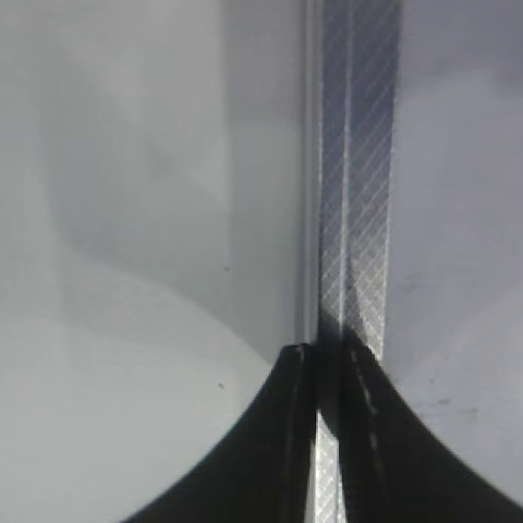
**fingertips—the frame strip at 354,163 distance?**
54 mm.

